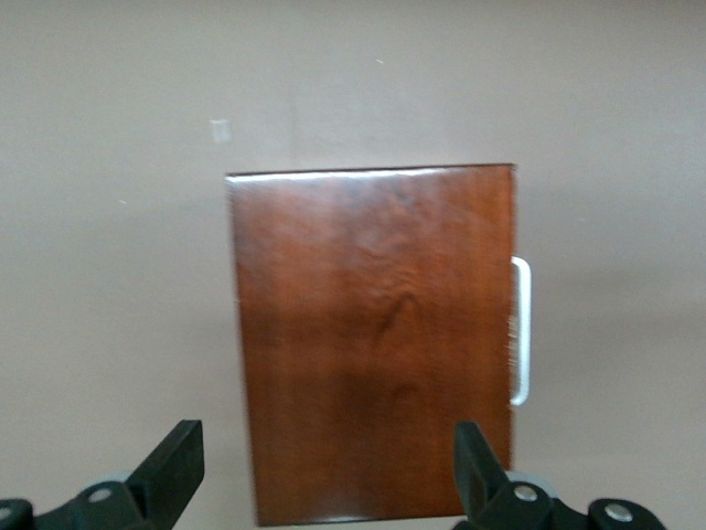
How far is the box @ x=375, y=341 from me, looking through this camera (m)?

0.398m

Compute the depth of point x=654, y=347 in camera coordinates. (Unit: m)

0.628m

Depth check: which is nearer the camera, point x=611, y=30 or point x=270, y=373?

point x=270, y=373

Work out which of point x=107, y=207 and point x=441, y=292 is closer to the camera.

point x=441, y=292

